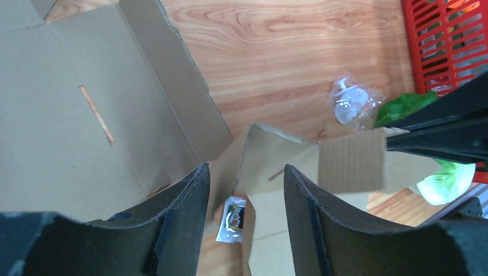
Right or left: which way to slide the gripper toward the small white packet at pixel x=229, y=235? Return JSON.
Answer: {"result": "left"}
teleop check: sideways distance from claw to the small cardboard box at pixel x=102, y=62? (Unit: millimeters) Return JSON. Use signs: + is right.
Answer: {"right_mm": -138}
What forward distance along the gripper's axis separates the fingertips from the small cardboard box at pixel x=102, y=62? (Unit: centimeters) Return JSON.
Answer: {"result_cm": 12.4}
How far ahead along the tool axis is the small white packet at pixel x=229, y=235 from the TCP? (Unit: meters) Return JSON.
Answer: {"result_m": 0.010}
